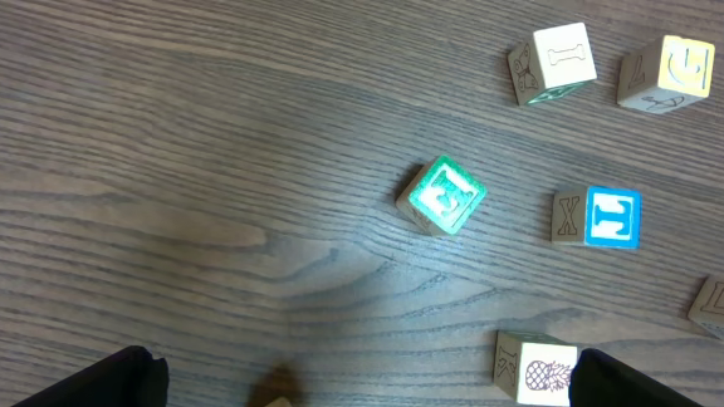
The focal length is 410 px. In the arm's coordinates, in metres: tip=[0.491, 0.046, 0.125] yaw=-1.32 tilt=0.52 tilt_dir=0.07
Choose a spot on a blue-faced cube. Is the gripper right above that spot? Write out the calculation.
Blue-faced cube: pixel (595, 211)
Going straight down, the gripper lands at: (326, 302)
Error right in the picture: about 0.136 m
Error up in the picture: about 0.050 m
Picture right, in the arm's axes = (cos(yaw), sin(yaw)) = (cos(-1.32), sin(-1.32)) = (0.248, -0.969)
Picture up, in the arm's axes = (-sin(yaw), cos(yaw)) = (0.969, 0.248)
Move = error right * picture right + error up * picture up = 0.136 * (0.248, -0.969) + 0.050 * (0.969, 0.248) = (0.082, -0.119) m
Goal = tip + move = (0.491, 0.046) + (0.082, -0.119) = (0.573, -0.073) m
Distance to move = sqrt(0.082^2 + (-0.119)^2) = 0.145 m
Lined up (within 0.02 m)? 0.145 >= 0.02, so no
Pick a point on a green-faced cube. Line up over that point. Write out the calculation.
Green-faced cube: pixel (438, 201)
Going straight down, the gripper lands at: (326, 302)
Error right in the picture: about 0.053 m
Error up in the picture: about 0.053 m
Picture right, in the arm's axes = (cos(yaw), sin(yaw)) = (cos(-1.32), sin(-1.32)) = (0.248, -0.969)
Picture up, in the arm's axes = (-sin(yaw), cos(yaw)) = (0.969, 0.248)
Move = error right * picture right + error up * picture up = 0.053 * (0.248, -0.969) + 0.053 * (0.969, 0.248) = (0.065, -0.038) m
Goal = tip + move = (0.491, 0.046) + (0.065, -0.038) = (0.556, 0.008) m
Distance to move = sqrt(0.065^2 + (-0.038)^2) = 0.075 m
Lined up before moving (within 0.02 m)? 0.075 >= 0.02, so no
